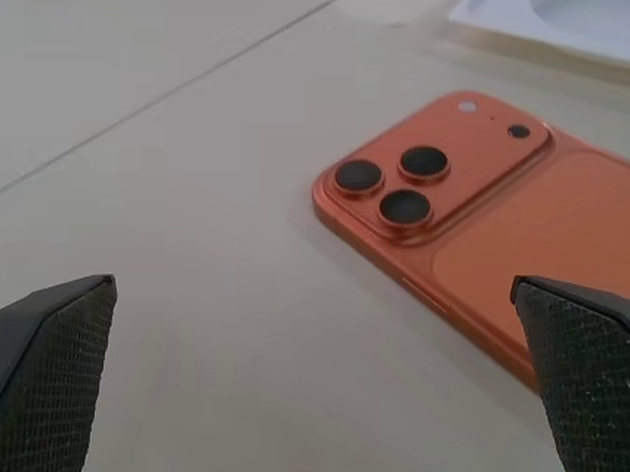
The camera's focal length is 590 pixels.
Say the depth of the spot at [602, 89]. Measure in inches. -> 8.5 in.
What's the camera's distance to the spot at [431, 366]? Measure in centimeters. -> 14.9 cm.
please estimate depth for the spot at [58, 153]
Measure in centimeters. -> 22.6 cm.
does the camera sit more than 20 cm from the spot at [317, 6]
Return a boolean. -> True
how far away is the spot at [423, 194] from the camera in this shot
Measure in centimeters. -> 18.2 cm.
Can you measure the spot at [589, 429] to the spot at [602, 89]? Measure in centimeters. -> 16.8 cm.
